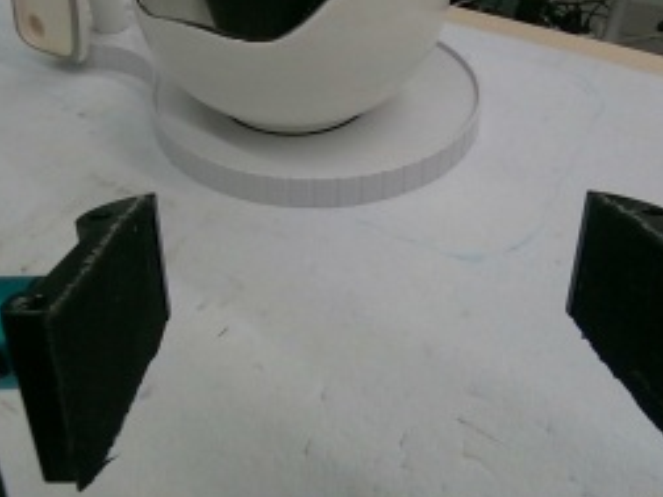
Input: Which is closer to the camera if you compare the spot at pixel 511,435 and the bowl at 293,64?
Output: The spot at pixel 511,435
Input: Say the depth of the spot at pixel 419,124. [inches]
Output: 10.5 inches
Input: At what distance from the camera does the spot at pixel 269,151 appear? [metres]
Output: 0.252 metres
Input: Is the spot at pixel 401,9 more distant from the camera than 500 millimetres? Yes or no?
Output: No
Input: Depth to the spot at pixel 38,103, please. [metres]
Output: 0.306 metres
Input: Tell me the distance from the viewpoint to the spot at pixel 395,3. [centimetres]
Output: 20.4 centimetres
